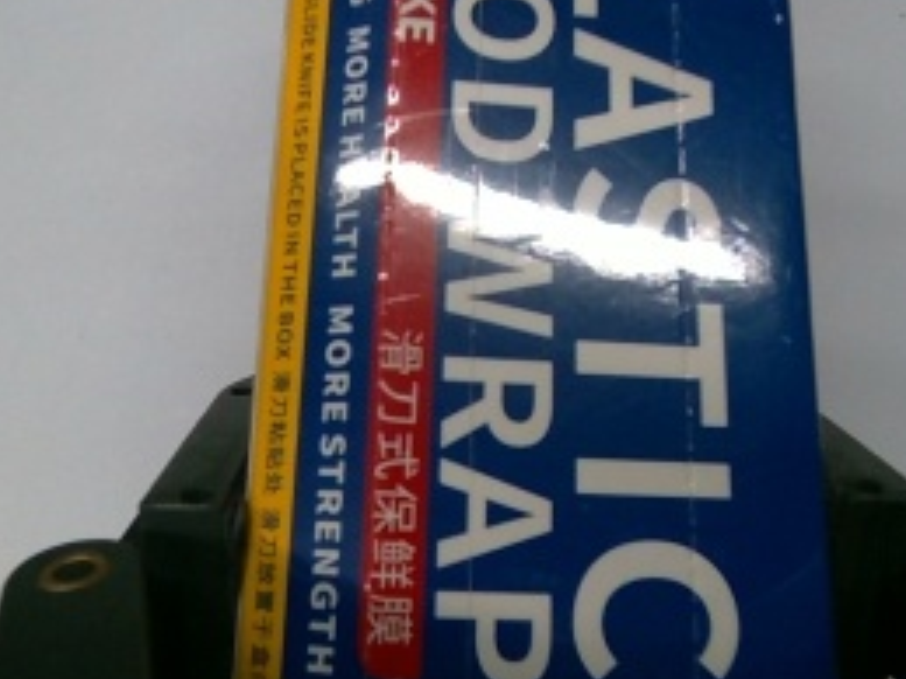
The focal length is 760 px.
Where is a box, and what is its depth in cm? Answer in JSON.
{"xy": [533, 617], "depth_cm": 6.9}
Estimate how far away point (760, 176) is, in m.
0.08
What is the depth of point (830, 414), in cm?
20.3
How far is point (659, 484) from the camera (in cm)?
7.2
